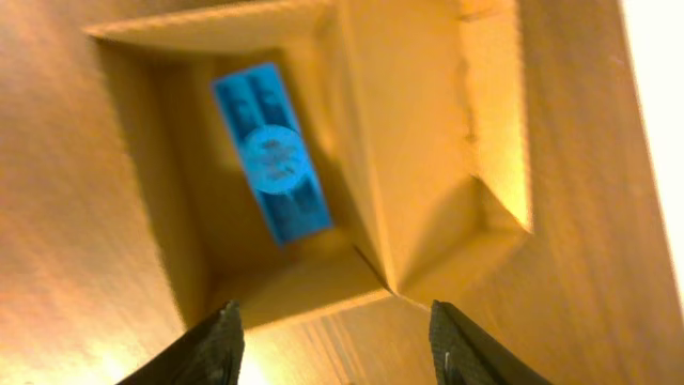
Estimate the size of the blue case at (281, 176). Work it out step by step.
Physical size ≈ 14.6 cm
Opposite edges: (242, 72), (305, 236)
Apparent size = √((305 - 242)² + (236 - 72)²) = 176 px
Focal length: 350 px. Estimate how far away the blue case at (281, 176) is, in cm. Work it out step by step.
Distance from the camera = focal length · physical size / apparent size = 350 · 14.6 / 176 = 29.0 cm
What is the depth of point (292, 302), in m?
0.25
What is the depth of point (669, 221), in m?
0.40
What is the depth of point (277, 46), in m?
0.29
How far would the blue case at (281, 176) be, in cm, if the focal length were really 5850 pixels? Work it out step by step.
Distance from the camera = focal length · physical size / apparent size = 5850 · 14.6 / 176 = 485.3 cm
